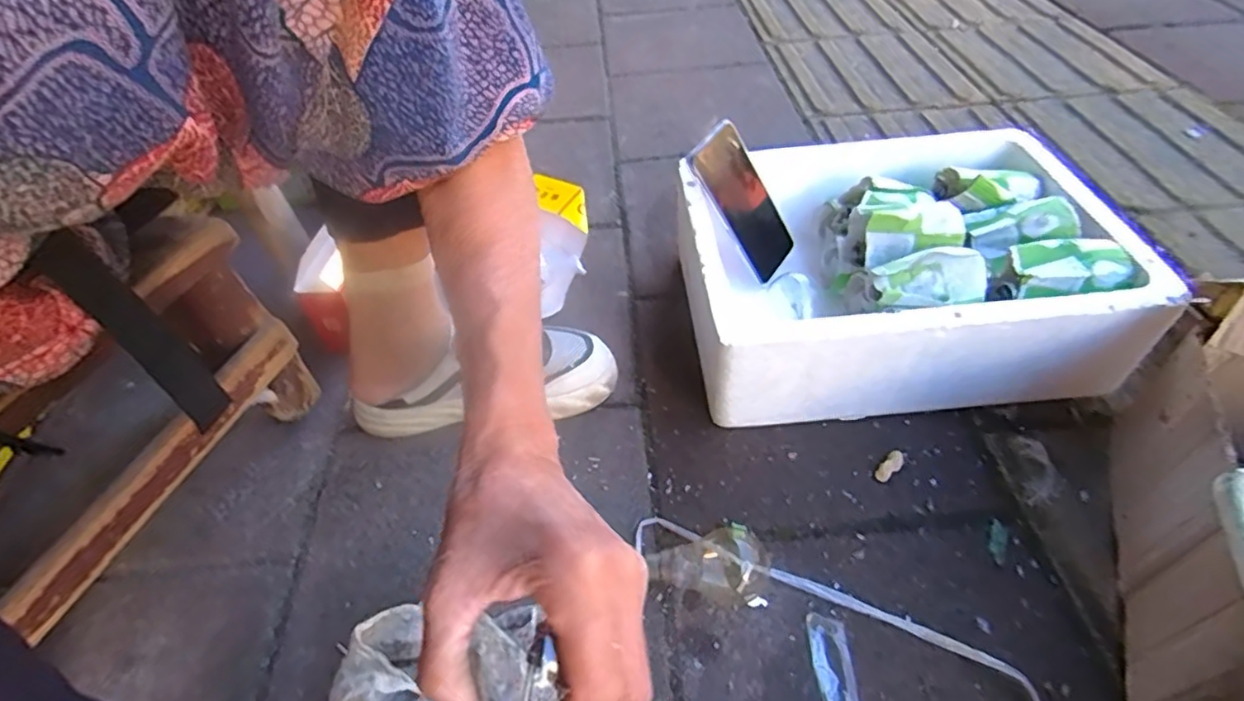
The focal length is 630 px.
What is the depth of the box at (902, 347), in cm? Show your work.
Edges: (689, 311), (1186, 282)
Real size ≈ 50.1 cm
Size in the image = sqrt((1186 - 689)^2 + (311 - 282)^2) = 498 px
Distance = focal length * real size / size in the image = 630 * 50.1 / 498 = 63.4 cm
